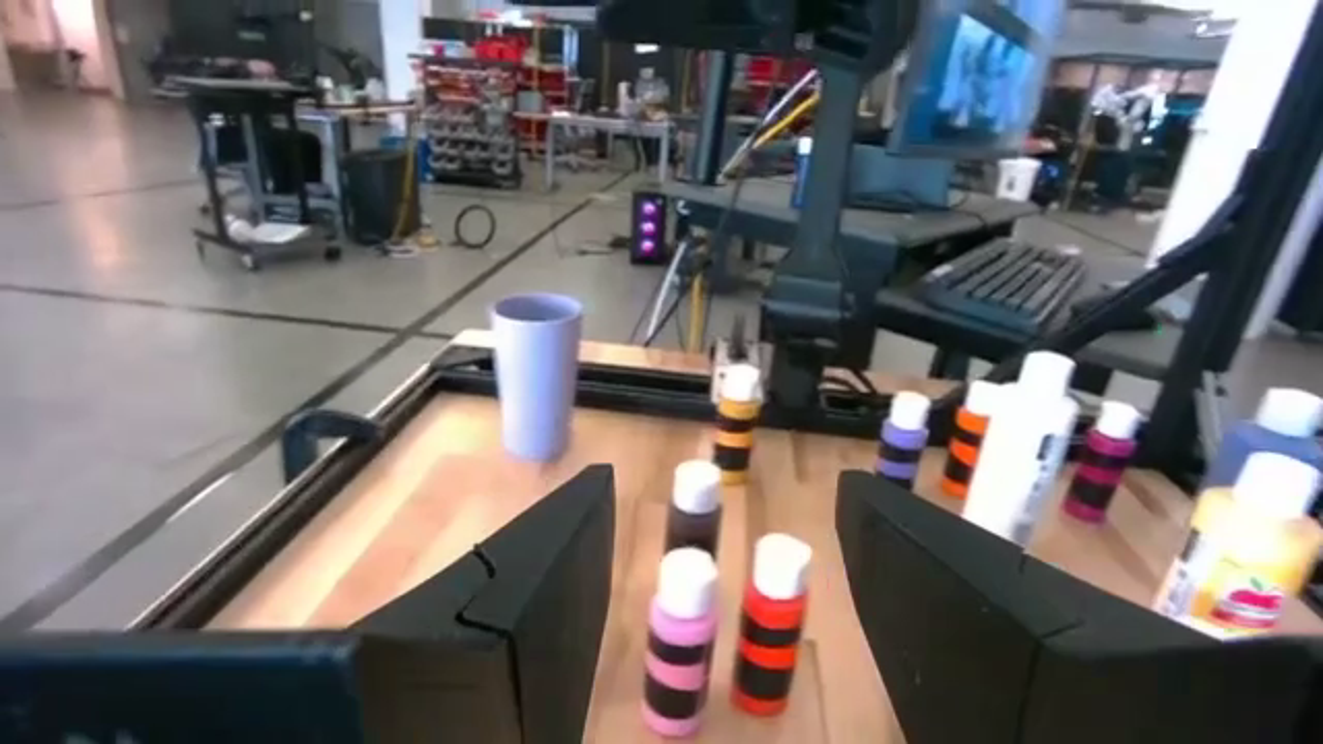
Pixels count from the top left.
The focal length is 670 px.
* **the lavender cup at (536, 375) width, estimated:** 6.7 centimeters.
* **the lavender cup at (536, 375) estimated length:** 14.5 centimeters.
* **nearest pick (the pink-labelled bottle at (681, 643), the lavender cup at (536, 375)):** The pink-labelled bottle.
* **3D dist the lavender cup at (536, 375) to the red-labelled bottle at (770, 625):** 29.4 centimeters.
